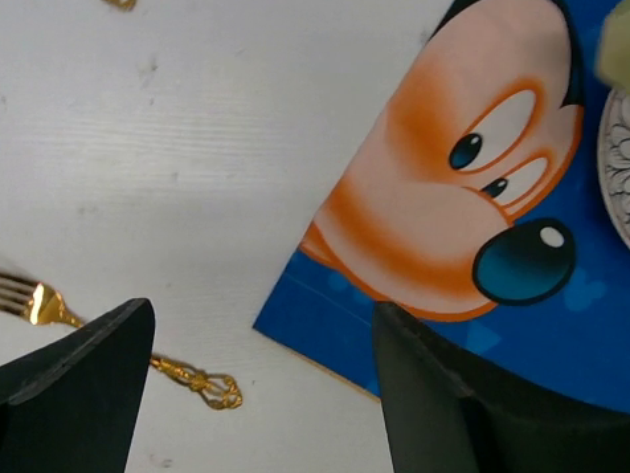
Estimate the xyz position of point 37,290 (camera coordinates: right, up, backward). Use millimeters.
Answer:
(-183, -36, -328)

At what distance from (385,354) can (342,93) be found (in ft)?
0.857

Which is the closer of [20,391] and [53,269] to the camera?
[20,391]

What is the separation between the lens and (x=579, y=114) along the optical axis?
0.400 metres

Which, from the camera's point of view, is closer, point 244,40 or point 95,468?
point 95,468

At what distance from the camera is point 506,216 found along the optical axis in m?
0.396

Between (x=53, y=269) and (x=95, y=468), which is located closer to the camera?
(x=95, y=468)

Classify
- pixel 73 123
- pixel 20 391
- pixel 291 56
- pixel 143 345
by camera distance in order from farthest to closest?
pixel 291 56
pixel 73 123
pixel 143 345
pixel 20 391

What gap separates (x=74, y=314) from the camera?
33.5 centimetres

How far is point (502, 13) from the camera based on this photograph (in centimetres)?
38.1

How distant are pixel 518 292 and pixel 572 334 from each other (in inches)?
2.45

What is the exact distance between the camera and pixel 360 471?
0.393 meters

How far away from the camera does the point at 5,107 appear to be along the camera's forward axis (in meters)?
0.314

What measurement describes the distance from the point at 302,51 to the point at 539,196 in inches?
8.12

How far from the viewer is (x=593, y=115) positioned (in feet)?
1.320

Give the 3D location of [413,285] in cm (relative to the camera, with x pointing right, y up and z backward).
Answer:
(7.2, -3.6, -38.5)

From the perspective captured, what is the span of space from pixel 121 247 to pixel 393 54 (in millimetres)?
229

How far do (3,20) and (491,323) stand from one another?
396 mm

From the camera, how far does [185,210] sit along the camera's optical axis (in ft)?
1.132

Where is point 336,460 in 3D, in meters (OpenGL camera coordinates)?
(0.016, -0.169, -0.387)

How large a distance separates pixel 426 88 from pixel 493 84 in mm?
51

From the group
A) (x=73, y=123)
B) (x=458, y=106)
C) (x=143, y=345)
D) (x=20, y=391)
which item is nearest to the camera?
(x=20, y=391)

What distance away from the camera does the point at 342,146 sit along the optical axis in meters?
0.365
